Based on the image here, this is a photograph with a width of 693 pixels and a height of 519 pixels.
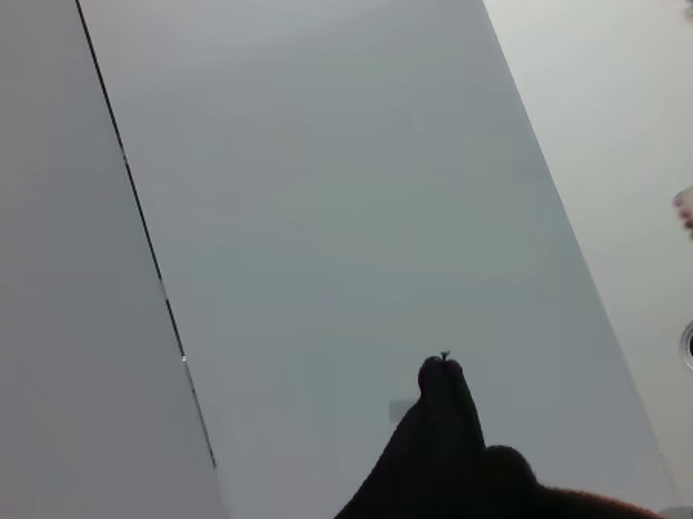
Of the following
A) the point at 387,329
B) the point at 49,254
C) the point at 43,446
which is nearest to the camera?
the point at 43,446

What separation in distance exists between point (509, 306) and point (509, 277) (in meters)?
0.027

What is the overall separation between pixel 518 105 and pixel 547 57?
1557 millimetres

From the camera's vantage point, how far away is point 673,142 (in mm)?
2287

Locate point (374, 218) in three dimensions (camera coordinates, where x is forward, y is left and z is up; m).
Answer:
(0.928, -0.027, 0.041)

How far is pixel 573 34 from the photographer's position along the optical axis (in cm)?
237.3

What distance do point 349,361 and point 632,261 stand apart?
1.541 meters

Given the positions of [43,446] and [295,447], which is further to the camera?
[295,447]

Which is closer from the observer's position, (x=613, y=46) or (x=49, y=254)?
(x=49, y=254)

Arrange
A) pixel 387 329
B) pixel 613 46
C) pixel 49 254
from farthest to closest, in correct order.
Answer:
pixel 613 46 → pixel 387 329 → pixel 49 254

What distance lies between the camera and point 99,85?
40.05 inches

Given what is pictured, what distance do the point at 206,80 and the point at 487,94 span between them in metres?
0.299

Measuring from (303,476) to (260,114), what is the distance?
37.1 centimetres

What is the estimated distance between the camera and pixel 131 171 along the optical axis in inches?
39.43

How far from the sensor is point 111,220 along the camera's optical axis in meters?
0.934

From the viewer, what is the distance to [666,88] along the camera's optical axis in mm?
2296

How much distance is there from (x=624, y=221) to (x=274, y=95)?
1529 millimetres

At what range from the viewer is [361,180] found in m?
0.936

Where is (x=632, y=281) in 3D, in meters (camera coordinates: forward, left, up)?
(2.300, -0.686, -0.053)

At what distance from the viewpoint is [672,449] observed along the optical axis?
2177 mm

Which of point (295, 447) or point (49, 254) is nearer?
point (49, 254)

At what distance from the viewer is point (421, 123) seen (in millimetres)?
927

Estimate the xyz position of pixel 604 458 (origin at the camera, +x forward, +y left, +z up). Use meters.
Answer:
(0.855, -0.229, -0.177)
